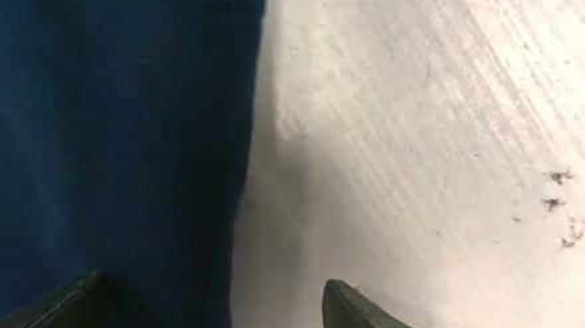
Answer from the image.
Is the navy fabric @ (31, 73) less than 0.06 metres away from the gripper tips or not? Return JSON.

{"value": false}

